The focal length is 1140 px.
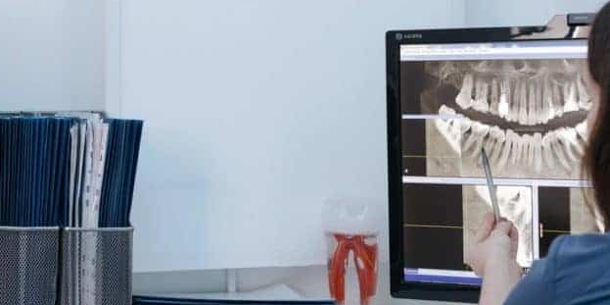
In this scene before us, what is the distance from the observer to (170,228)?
76.8 inches

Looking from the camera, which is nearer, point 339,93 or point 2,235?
point 2,235

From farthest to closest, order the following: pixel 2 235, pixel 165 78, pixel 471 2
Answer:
pixel 471 2 > pixel 165 78 > pixel 2 235

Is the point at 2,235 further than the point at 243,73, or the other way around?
the point at 243,73

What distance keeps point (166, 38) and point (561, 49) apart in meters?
0.65

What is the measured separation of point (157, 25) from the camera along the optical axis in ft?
6.32

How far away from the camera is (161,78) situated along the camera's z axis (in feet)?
6.33

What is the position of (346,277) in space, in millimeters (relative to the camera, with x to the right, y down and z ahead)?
(69, 208, 1910)

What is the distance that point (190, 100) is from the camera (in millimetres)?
1952

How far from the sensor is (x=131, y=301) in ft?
5.59

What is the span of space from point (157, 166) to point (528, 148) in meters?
0.62

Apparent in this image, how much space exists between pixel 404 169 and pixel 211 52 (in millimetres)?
418

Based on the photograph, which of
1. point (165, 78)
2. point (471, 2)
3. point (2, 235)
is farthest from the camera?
point (471, 2)

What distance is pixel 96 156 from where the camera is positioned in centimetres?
168

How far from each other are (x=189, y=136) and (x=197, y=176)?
70 mm

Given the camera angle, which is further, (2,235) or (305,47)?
(305,47)

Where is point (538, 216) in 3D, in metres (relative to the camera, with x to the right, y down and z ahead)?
(0.35, 0.10, 1.73)

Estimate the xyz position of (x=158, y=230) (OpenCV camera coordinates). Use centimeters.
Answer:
(-25, 13, 194)

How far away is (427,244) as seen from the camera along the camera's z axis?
1.78 m

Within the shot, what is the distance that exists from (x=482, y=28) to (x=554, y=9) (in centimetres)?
59

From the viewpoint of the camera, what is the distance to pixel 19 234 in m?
1.64

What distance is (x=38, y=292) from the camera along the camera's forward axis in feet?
5.45

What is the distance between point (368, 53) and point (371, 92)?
7 cm
